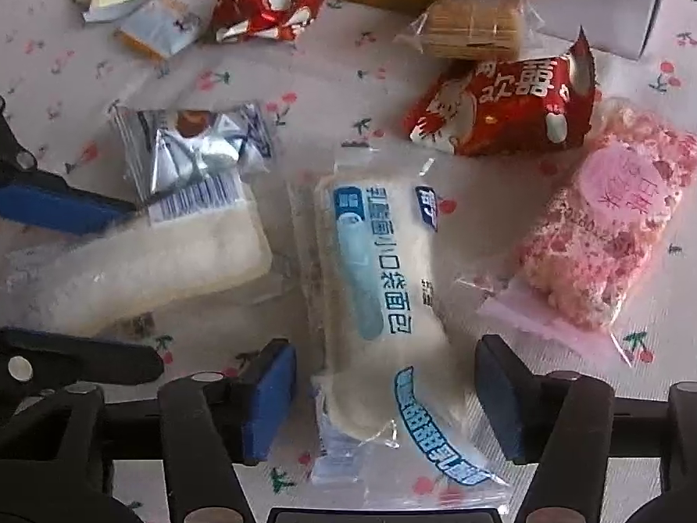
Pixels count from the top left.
Is the red-and-white jam biscuit packet near (534, 105) less broad than 2 in? (Y/N) Y.
Relative to the pink packet near (582, 257), how far left/right, up/down and forward/back is the red-and-white jam biscuit packet near (534, 105), using the camera's directions? Round it. Left 0 in / up 2 in / forward 1 in.
